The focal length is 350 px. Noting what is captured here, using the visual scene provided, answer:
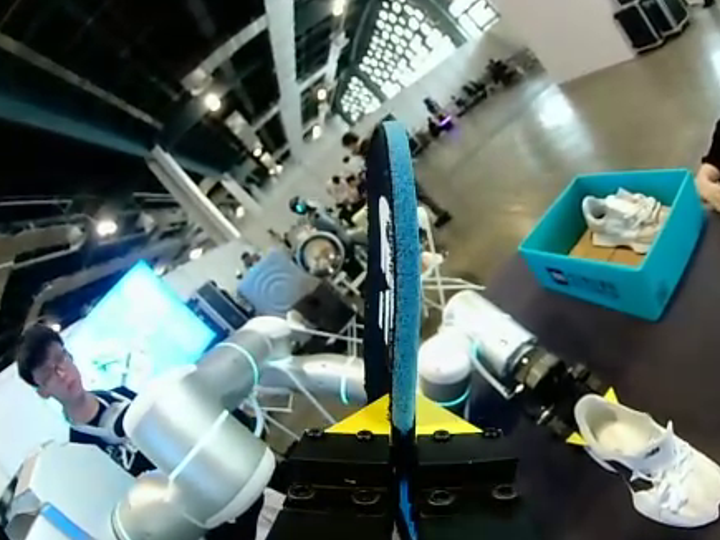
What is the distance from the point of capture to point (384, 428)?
0.313 ft

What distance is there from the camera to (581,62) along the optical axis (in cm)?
416.1

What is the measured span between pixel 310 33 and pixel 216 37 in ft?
7.45

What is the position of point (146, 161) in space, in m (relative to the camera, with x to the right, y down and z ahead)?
(-4.074, -1.981, 5.443)

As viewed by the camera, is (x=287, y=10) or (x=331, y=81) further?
(x=331, y=81)

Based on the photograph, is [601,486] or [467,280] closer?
[601,486]

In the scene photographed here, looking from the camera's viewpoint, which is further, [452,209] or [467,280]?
[452,209]

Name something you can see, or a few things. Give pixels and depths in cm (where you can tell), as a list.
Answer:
- insole (391, 259)
- shoe (656, 461): 25.1 cm

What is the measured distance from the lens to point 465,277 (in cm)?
292.3

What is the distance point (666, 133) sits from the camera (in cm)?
187.6

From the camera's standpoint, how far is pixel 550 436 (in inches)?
19.87

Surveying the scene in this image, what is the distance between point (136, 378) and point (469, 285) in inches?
97.41

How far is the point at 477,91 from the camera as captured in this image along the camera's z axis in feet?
21.21

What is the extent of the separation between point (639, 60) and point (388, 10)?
5.42m

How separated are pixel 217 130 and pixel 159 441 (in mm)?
7663

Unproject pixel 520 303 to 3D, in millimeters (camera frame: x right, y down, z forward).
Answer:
(422, 91, 850)

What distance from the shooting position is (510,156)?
4.19 m

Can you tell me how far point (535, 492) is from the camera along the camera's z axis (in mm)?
440
